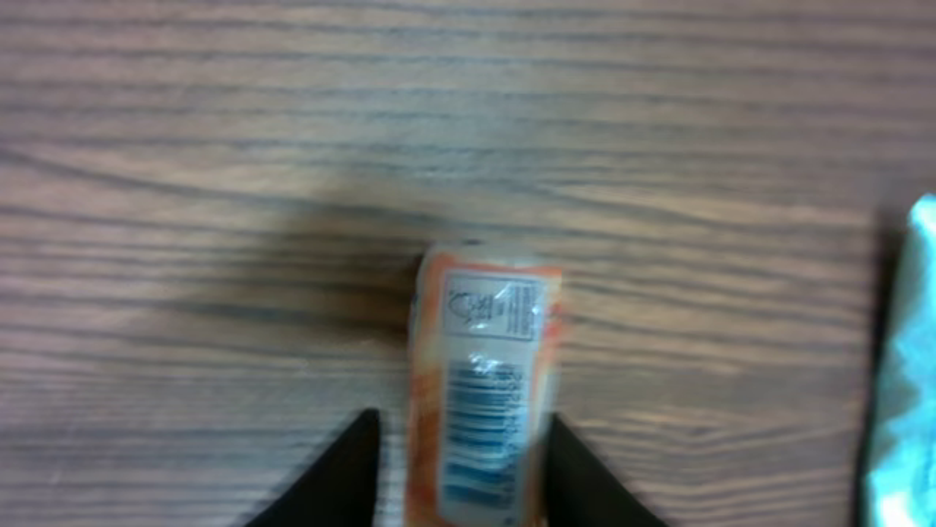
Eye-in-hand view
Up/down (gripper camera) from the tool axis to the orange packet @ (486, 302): up
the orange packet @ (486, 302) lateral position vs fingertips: 0.4 cm to the right
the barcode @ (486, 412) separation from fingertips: 2.0 cm
